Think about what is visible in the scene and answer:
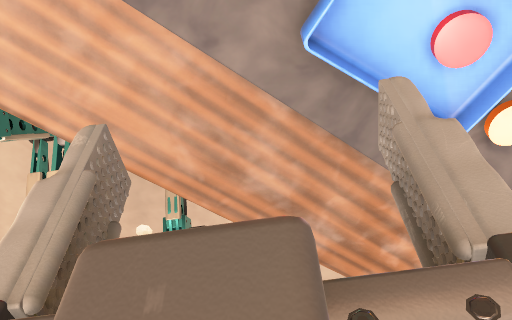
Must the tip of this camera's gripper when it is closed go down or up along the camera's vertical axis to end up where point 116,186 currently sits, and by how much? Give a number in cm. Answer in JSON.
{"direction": "down", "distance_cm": 1.9}

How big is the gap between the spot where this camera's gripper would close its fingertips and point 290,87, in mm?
205

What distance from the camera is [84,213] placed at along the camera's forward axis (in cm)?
12.7

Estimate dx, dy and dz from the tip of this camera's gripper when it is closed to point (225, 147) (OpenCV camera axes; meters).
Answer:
(-0.024, -0.002, 0.237)

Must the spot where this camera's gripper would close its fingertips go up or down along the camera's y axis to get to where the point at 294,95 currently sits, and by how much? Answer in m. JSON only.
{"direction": "up", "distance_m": 0.044}

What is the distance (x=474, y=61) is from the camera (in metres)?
0.331

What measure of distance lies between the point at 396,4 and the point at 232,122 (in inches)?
6.28

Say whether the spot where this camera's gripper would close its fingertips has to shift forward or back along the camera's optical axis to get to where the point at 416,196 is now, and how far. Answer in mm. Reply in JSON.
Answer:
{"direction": "back", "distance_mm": 39}

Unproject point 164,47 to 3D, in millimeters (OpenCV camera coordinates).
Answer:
(-71, -87, 338)

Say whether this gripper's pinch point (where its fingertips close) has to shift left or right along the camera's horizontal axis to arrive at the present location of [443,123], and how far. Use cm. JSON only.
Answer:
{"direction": "right", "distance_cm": 5.5}

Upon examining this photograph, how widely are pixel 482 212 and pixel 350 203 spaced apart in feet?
1.160

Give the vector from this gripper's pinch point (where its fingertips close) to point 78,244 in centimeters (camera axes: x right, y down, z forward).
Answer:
(-4.6, 3.3, -3.7)

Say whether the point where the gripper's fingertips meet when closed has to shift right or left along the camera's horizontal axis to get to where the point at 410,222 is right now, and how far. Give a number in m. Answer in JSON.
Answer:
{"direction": "right", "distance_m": 0.048}

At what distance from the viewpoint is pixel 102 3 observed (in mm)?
317

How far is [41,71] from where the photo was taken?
0.347 metres

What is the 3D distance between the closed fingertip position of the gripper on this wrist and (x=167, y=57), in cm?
20.9

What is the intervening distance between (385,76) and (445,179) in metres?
0.262

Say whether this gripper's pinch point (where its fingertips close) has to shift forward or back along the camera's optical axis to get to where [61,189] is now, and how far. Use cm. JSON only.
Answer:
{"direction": "back", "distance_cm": 3.4}

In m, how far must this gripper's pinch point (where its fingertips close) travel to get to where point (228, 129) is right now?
0.228

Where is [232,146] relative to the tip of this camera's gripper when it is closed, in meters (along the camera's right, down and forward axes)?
(-0.018, -0.003, 0.237)
